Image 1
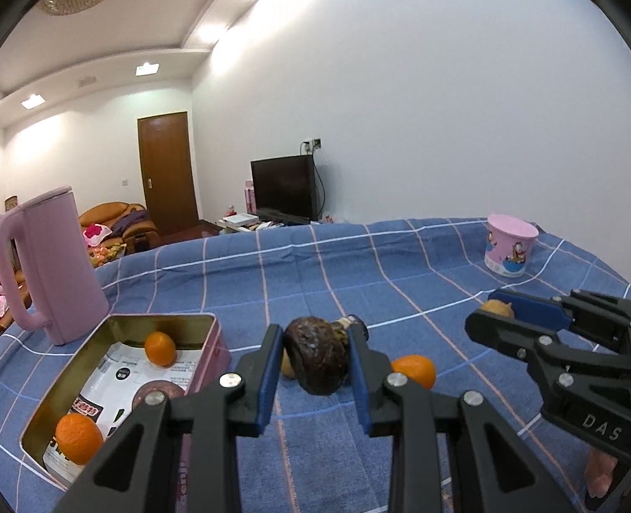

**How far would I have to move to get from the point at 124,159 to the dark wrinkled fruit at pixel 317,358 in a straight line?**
about 14.7 ft

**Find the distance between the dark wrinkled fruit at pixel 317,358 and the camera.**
about 0.3 ft

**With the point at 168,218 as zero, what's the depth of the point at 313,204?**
about -7.0 ft

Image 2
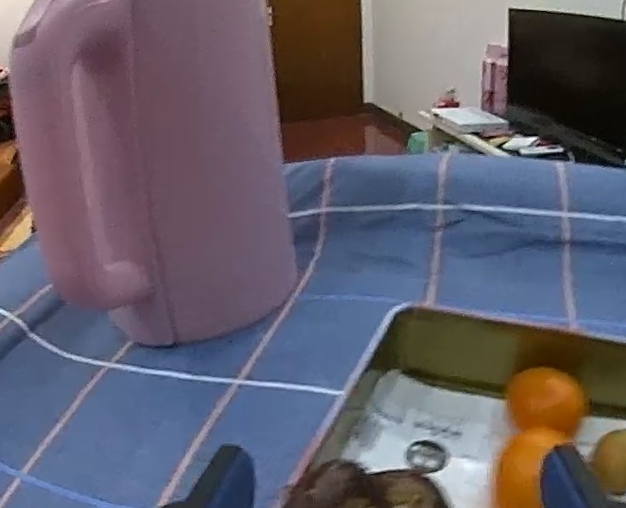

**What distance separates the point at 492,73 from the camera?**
about 7.1 ft

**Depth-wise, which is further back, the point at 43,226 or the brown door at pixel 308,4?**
the brown door at pixel 308,4

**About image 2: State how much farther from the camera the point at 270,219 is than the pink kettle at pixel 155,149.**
about 0.2 ft

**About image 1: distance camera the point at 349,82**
about 4.2 ft

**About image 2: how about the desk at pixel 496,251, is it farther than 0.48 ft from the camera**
yes

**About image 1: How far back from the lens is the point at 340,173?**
about 5.2 ft

